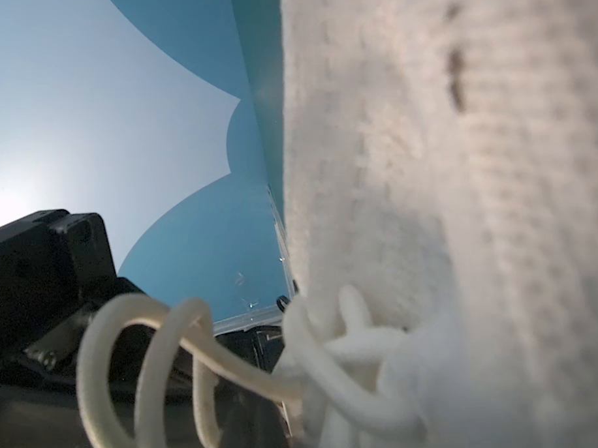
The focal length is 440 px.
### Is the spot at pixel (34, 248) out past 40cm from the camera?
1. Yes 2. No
2

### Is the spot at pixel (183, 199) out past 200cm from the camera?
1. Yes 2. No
2

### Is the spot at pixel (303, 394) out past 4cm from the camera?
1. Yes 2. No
1

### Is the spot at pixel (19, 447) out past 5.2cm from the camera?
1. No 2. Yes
2

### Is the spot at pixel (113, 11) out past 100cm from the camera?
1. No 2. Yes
1

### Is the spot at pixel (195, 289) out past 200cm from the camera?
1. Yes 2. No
2

